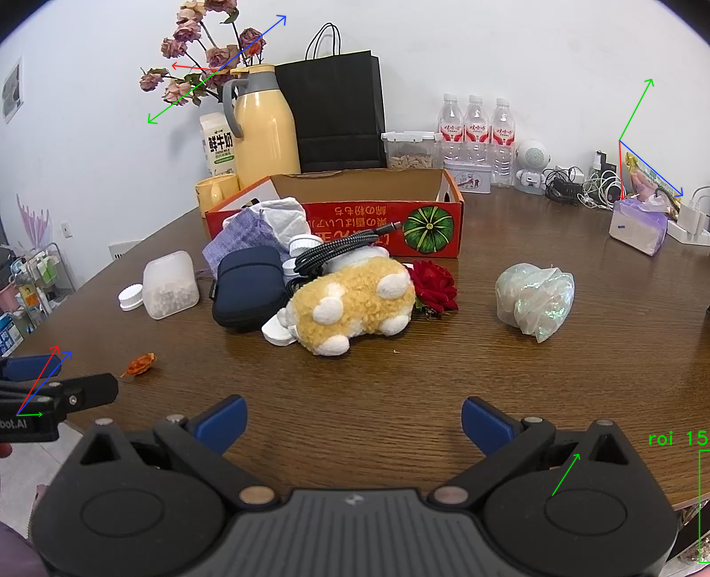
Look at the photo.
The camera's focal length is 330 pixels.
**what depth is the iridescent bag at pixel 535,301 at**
226 mm

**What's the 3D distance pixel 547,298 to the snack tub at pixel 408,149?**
539 mm

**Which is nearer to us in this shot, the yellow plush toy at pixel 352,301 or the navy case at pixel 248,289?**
the yellow plush toy

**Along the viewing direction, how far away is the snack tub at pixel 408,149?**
632 mm

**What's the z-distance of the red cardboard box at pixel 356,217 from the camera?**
367 mm

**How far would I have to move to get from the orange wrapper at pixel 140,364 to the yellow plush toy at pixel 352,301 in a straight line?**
194 mm

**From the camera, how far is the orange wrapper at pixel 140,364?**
246 mm

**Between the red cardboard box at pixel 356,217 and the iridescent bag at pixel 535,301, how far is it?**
222 mm

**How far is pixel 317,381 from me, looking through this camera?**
236 mm

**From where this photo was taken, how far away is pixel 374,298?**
242 mm

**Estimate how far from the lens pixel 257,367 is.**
252 mm

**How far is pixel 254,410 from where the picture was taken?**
217 mm

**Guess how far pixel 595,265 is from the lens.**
356 mm

